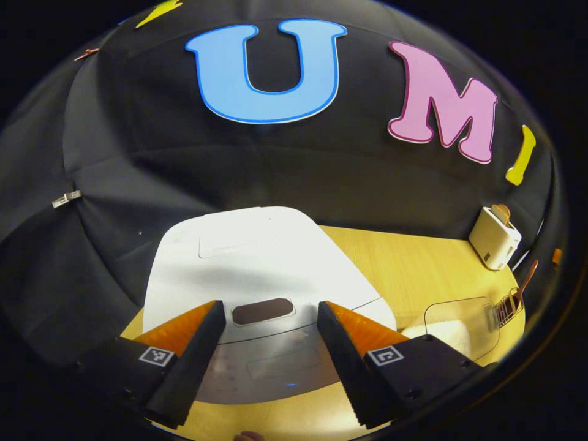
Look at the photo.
[request] Which is nearer to us in this shot, the surface at (x=340, y=223) or the white rice cooker seen at (x=258, y=263)? (Use "N/A" if it's out of view.)
[reply] the white rice cooker seen at (x=258, y=263)
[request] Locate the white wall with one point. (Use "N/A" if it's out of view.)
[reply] N/A
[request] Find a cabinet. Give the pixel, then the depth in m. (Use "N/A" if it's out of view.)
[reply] N/A
